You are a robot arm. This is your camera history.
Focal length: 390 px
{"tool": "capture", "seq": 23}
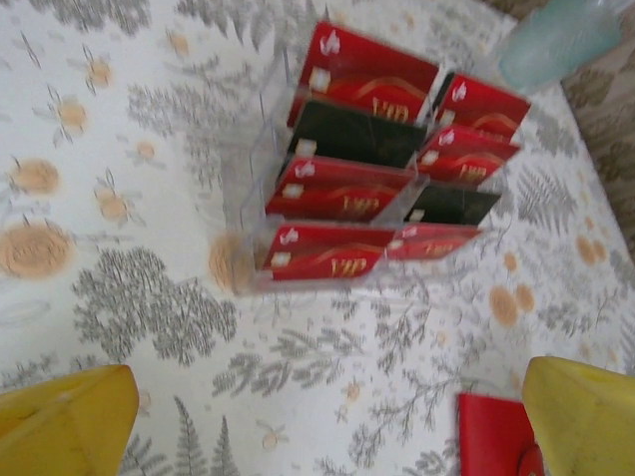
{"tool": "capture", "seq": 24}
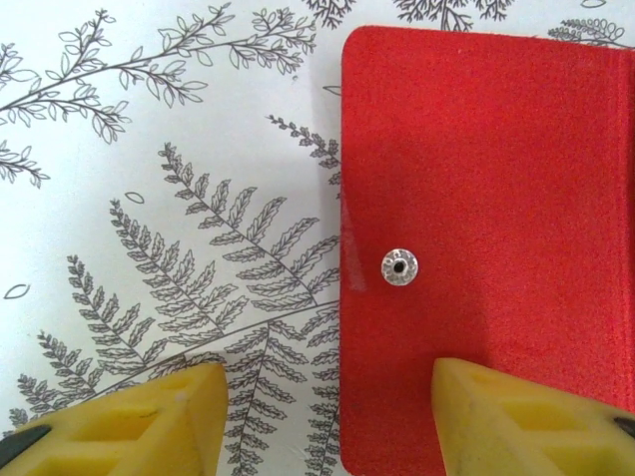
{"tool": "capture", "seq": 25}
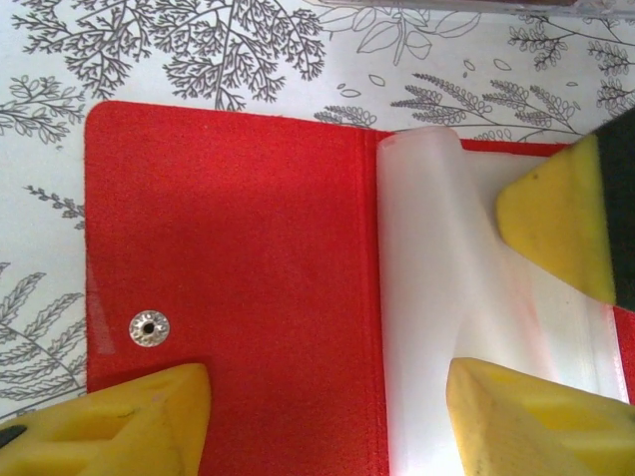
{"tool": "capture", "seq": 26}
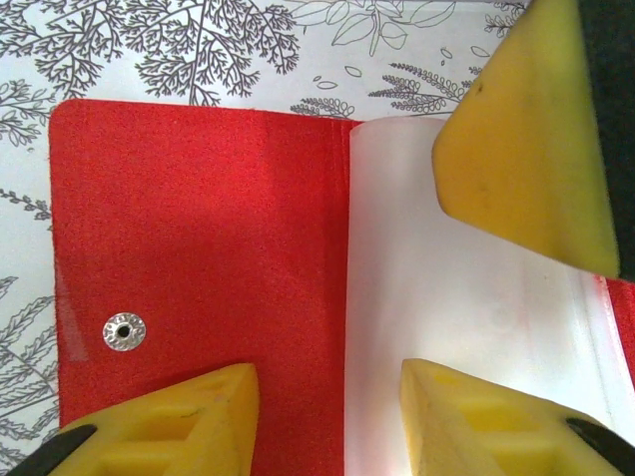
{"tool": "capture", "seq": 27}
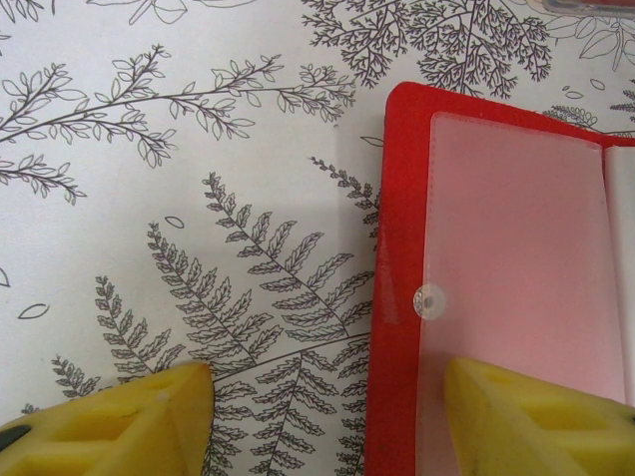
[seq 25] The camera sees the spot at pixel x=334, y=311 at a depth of 0.11 metres.
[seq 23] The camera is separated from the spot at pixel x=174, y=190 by 0.24 metres.
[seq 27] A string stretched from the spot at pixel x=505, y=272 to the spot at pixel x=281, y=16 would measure 0.10 metres.
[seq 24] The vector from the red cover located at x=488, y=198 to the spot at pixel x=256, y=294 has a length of 0.06 metres.
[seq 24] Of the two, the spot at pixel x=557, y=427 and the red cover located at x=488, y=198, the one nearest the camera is the spot at pixel x=557, y=427.
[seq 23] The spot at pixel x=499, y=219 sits 0.41 metres from the camera.
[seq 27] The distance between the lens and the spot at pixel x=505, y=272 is 0.10 metres.
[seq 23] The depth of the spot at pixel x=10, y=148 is 0.20 metres.
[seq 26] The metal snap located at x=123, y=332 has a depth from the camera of 0.09 metres.
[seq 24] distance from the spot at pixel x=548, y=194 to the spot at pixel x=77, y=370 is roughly 0.13 metres
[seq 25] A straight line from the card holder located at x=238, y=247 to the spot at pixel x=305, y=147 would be 0.03 metres long.
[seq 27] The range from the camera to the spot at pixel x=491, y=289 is 0.10 metres.
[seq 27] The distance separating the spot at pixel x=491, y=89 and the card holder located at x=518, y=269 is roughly 0.06 metres.
